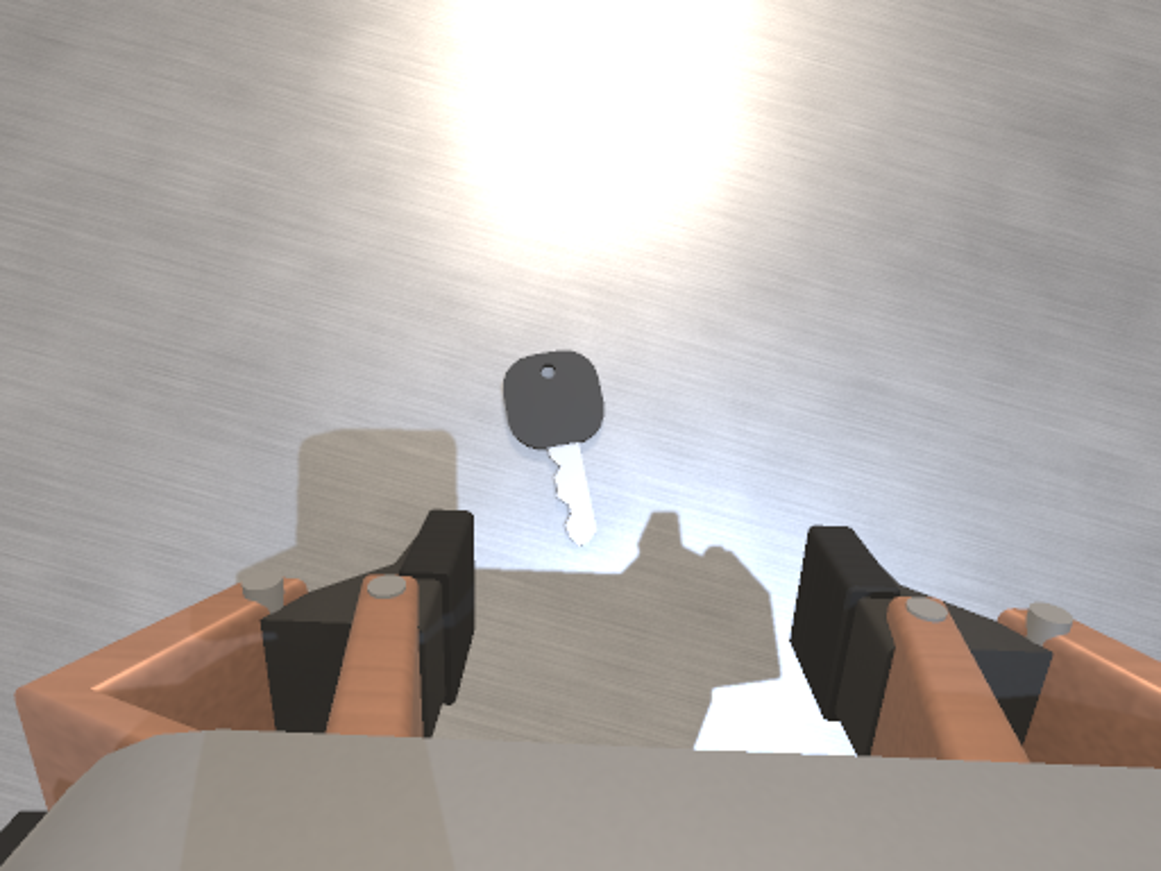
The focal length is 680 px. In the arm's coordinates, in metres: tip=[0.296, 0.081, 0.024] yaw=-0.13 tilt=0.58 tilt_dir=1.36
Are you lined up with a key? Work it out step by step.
Key: pixel (558, 423)
Where the gripper would land: (599, 585)
Error right in the picture ≈ -0.014 m
Error up in the picture ≈ 0.042 m
Picture right, in the arm's axes = (cos(yaw), sin(yaw)) = (cos(-0.13), sin(-0.13)) = (0.992, -0.130)
Picture up, in the arm's axes = (-sin(yaw), cos(yaw)) = (0.130, 0.992)
Move = error right × picture right + error up × picture up = -0.014 × (0.992, -0.130) + 0.042 × (0.130, 0.992) = (-0.008, 0.043) m
Target = tip + move = (0.296, 0.081) + (-0.008, 0.043) = (0.288, 0.124) m
Distance to move = √((-0.008)² + 0.043²) = 0.044 m
Lined up (within 0.02 m)? 0.044 ≥ 0.02, so no
